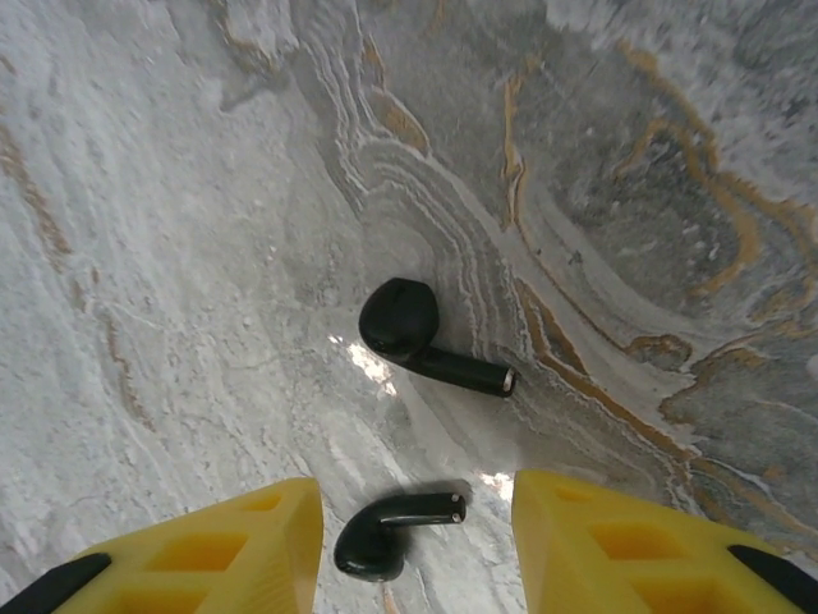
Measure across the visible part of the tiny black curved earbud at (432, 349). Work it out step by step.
Real size: about 2.7 cm
Edge pixels: (374, 292), (472, 389)
Size in pixels = sqrt((472 - 374)^2 + (389 - 292)^2) = 138 px
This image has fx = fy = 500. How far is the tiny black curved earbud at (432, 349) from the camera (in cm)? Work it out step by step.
Distance = focal length * real size / size in pixels = 500 * 2.7 / 138 = 9.8 cm
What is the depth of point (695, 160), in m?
0.081
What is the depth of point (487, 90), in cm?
9.1
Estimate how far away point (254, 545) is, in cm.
6.6
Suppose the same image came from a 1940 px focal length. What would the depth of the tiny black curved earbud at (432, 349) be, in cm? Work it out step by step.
Distance = focal length * real size / size in pixels = 1940 * 2.7 / 138 = 38.0 cm
